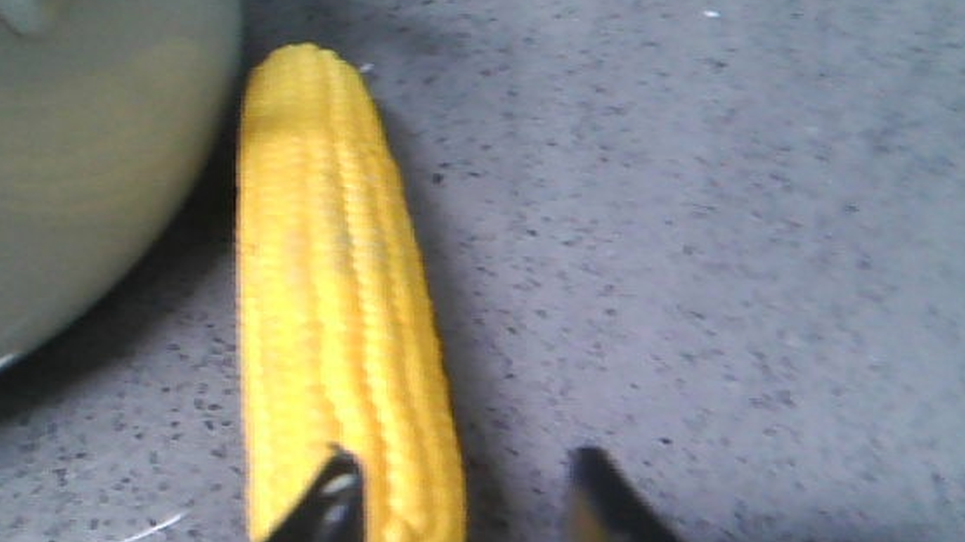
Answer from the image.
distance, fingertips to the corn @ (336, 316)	0.084m.
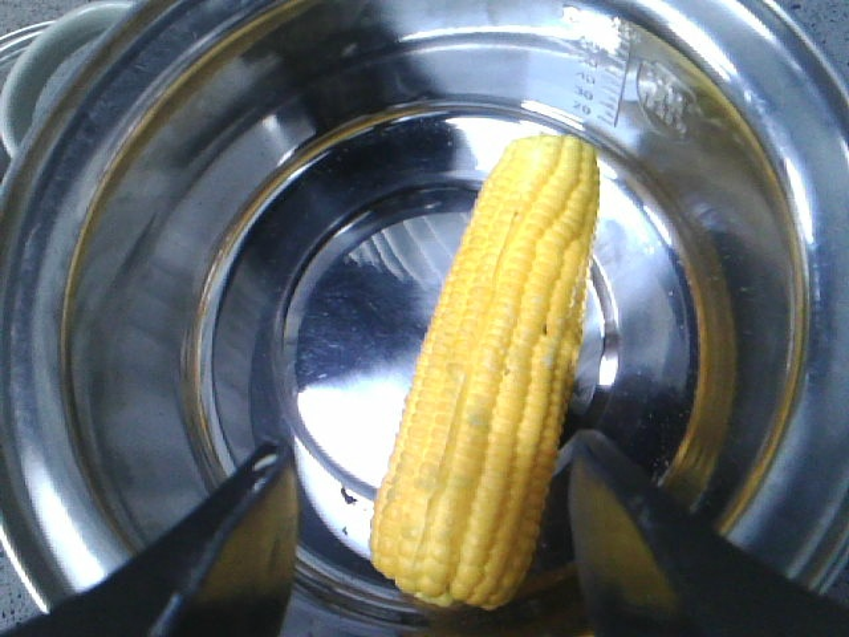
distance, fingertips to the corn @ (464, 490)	0.068m.
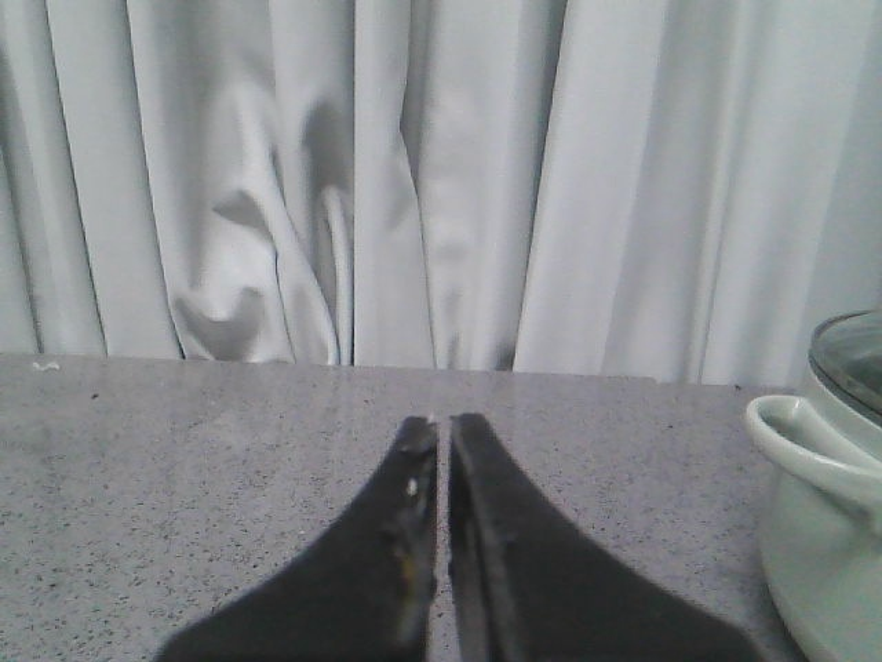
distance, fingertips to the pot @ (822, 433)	0.239m.
